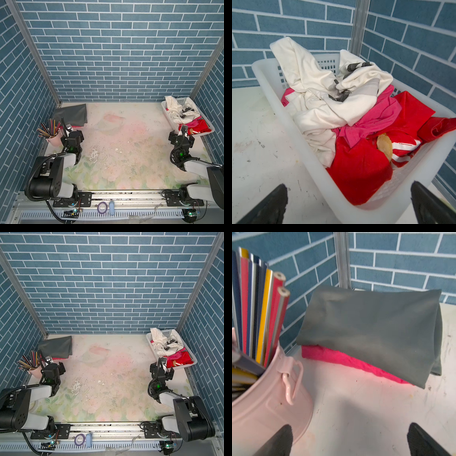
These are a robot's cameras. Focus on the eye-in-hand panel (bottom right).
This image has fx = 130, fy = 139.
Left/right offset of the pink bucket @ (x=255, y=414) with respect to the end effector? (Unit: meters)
left by 0.074 m

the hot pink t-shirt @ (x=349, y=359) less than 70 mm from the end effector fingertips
no

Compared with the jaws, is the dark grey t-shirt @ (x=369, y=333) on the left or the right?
right

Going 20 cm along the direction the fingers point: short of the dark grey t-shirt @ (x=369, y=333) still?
no

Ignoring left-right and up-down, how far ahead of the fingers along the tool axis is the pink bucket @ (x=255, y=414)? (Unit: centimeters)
roughly 1.5 cm

